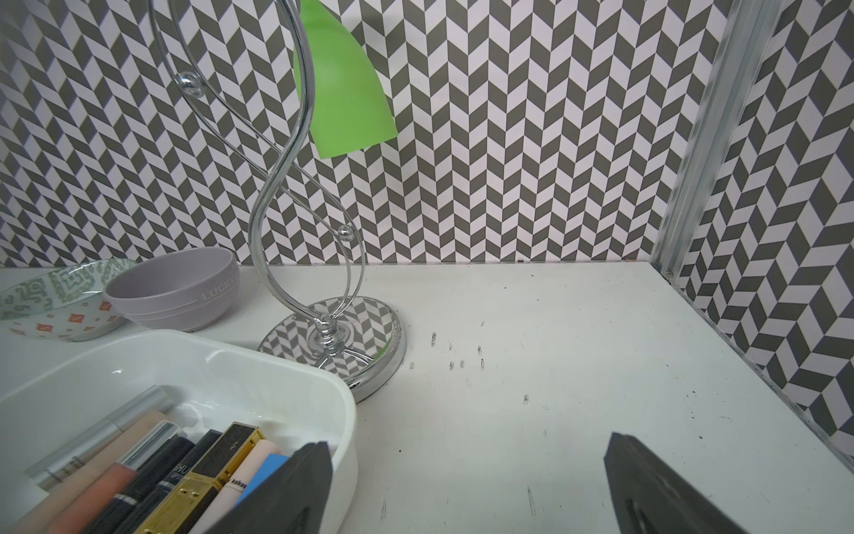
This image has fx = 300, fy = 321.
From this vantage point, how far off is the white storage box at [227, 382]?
Approx. 25.6 centimetres
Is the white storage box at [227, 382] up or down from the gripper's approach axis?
Down
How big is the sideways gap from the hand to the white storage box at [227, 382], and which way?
19.7 centimetres to the left
